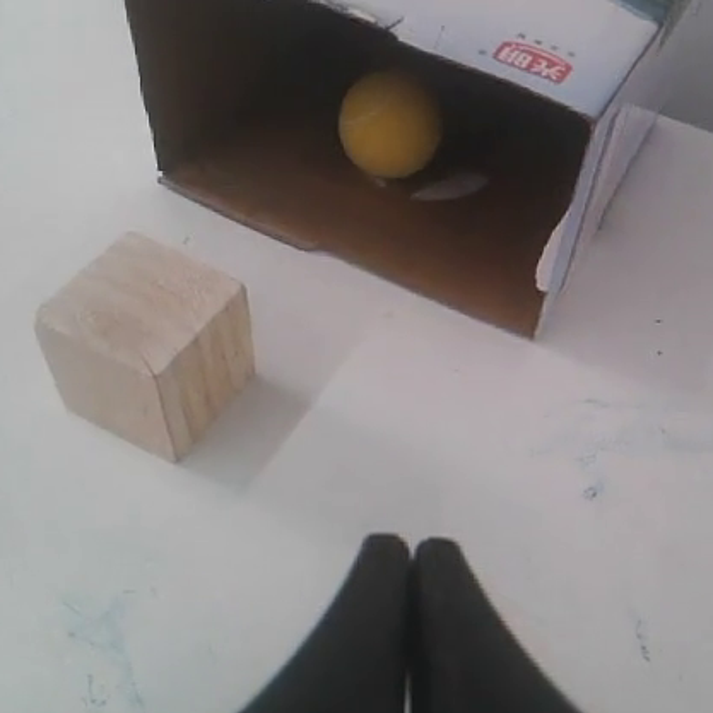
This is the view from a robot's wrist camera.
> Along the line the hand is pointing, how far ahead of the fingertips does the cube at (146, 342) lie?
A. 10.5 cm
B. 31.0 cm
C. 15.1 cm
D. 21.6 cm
D. 21.6 cm
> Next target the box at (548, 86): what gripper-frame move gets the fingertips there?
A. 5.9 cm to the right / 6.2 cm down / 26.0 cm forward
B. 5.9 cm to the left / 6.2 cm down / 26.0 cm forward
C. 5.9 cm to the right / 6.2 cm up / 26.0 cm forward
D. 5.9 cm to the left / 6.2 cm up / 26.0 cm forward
C. 5.9 cm to the right / 6.2 cm up / 26.0 cm forward
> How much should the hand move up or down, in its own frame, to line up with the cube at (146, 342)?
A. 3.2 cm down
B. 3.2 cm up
A. 3.2 cm down
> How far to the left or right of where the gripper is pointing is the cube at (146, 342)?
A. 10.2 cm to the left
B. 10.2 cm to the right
A. 10.2 cm to the left
